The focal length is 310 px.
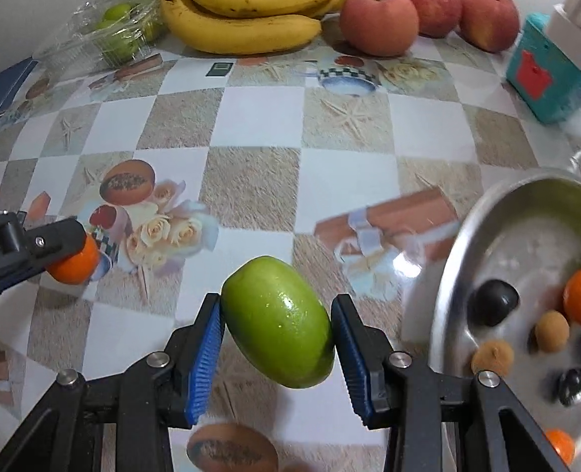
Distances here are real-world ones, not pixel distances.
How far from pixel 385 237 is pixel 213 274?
0.105 meters

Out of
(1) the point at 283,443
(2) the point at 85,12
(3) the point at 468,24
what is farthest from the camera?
(2) the point at 85,12

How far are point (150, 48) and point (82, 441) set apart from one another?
1.207 ft

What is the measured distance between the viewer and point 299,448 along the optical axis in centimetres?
14.0

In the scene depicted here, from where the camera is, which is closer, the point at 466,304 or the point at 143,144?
the point at 466,304

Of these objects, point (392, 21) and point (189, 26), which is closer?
point (392, 21)

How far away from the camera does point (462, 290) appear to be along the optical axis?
151 mm

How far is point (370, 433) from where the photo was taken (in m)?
0.141

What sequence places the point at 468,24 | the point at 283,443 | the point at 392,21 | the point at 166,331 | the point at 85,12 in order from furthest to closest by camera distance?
1. the point at 85,12
2. the point at 468,24
3. the point at 392,21
4. the point at 166,331
5. the point at 283,443

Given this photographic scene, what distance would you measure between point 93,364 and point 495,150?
0.328m

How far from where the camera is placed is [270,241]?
0.184 metres

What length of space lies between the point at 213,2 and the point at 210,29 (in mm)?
27

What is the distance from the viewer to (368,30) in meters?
0.208

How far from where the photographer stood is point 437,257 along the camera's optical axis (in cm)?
17.3

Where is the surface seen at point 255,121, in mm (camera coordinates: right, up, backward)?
(-25, 84, -215)

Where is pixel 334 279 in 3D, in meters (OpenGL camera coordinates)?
(0.025, -0.025, -0.174)

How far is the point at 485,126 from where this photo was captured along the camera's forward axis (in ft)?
0.667

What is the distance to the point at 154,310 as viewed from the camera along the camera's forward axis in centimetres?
17.4

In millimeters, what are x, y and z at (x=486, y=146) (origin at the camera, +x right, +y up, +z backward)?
(153, 67, -197)

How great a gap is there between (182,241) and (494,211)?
7.58 inches

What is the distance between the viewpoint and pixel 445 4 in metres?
0.209

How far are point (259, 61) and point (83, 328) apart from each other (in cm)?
26.0

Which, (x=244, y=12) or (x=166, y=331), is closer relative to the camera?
(x=166, y=331)
